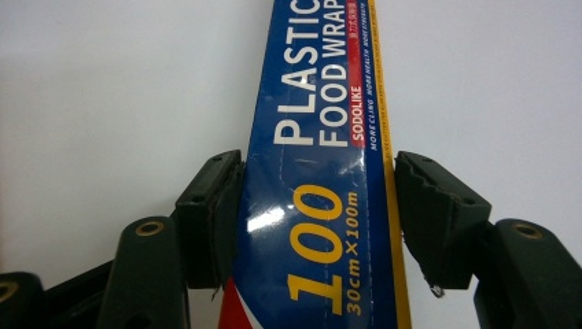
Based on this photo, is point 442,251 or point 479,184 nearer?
point 442,251

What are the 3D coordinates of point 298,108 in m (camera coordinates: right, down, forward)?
(0.003, -0.022, 0.115)

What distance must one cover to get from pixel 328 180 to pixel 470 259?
0.04 m

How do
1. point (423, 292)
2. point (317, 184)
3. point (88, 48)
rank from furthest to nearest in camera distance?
point (88, 48) > point (423, 292) > point (317, 184)

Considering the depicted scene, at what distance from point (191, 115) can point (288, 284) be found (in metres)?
0.13

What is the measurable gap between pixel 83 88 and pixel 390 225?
0.19 metres

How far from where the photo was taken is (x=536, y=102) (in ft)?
0.64

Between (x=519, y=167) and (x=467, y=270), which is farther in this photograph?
(x=519, y=167)

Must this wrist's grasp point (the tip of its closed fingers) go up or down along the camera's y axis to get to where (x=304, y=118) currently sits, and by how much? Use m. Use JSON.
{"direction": "up", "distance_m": 0.025}

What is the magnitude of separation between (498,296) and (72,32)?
0.882 feet

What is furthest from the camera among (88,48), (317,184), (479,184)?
(88,48)

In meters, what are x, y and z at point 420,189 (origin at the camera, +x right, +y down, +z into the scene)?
(0.036, 0.007, 0.083)

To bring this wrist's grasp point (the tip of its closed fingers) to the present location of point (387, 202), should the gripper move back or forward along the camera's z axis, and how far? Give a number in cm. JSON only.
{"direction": "back", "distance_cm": 2.2}

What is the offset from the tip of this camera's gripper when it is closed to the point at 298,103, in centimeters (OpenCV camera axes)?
(-0.7, -3.1, 0.3)

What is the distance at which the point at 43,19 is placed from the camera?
208 mm

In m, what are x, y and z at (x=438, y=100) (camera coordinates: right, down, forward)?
(0.094, -0.041, 0.190)

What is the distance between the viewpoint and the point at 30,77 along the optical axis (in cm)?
18.2

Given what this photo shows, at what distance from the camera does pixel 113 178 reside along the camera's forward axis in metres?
0.15

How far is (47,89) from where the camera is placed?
178 millimetres

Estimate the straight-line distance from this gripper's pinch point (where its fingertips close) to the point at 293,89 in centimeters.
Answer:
4.0

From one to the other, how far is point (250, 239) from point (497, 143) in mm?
166

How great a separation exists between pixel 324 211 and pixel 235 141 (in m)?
0.09

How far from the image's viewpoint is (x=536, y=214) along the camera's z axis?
0.15m

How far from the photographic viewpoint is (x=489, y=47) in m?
0.22

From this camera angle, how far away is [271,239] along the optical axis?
86mm

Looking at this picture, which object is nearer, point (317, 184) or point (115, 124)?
point (317, 184)

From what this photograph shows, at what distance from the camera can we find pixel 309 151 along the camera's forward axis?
10.1cm
